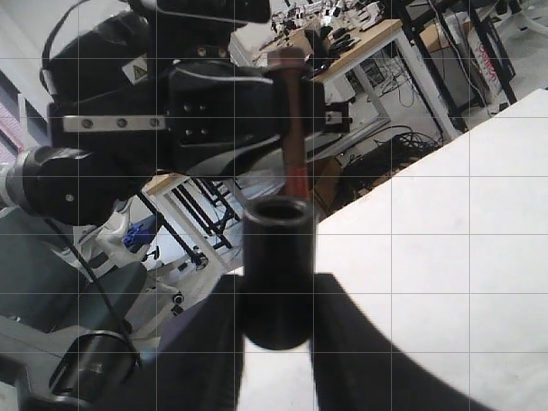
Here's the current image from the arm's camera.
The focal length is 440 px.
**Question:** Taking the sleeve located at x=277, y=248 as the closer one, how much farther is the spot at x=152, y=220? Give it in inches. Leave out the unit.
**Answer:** 101.8

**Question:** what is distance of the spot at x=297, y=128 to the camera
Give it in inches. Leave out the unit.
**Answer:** 6.6

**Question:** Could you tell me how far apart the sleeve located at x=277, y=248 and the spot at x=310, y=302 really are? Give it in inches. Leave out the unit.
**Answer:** 0.7

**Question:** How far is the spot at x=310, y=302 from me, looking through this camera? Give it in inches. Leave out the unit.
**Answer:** 4.3

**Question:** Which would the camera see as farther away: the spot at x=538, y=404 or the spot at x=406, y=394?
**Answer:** spot at x=538, y=404

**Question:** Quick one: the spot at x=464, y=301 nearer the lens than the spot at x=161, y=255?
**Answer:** yep

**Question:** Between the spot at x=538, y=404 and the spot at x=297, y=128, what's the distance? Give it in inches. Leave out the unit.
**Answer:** 11.5

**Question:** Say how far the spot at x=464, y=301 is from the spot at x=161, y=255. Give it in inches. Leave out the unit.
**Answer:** 103.8

